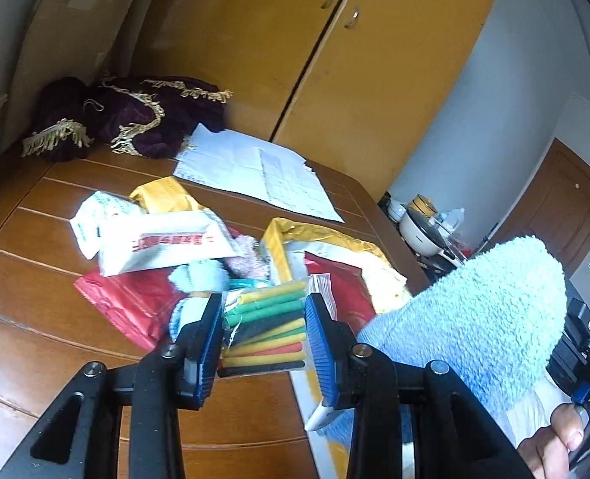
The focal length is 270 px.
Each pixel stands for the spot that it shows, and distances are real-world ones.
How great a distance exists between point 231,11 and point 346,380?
64.2 centimetres

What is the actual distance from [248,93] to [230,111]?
0.061 m

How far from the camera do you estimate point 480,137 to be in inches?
56.48

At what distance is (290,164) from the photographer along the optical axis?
580 millimetres

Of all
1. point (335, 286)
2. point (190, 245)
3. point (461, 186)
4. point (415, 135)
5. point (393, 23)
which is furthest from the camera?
point (461, 186)

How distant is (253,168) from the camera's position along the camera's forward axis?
1.537ft

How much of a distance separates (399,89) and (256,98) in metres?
0.386

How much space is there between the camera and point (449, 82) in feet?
1.979

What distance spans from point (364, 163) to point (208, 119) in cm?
46.2

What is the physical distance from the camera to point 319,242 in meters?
0.335

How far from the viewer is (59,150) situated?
0.752 feet

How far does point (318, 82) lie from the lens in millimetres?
551

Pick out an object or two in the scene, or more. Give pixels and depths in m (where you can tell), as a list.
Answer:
- purple fringed cloth (127,117): 0.310 m
- wardrobe (321,57): 0.507 m
- gold-edged tray (279,233): 0.262 m
- wooden table (19,259)
- red wrapper (127,293): 0.168 m
- pale blue plush (200,274): 0.191 m

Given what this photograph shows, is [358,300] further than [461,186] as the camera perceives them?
No

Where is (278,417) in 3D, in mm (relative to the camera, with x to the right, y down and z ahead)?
(-9, 139, 174)

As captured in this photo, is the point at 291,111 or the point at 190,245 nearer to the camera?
the point at 190,245

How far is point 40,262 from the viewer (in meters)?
0.149

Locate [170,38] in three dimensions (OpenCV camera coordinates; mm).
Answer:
(-256, -438, 407)
